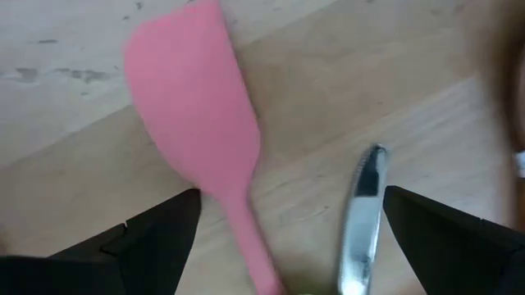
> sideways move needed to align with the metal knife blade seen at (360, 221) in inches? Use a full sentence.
To line the gripper up with the metal knife blade seen at (360, 221), it needs to move 1.3in to the right.
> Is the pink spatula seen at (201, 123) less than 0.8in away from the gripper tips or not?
no
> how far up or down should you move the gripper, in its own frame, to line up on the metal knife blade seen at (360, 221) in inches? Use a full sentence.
For the arm to point straight at the metal knife blade seen at (360, 221), its up/down shift in the gripper's own frame is 0.6in down.
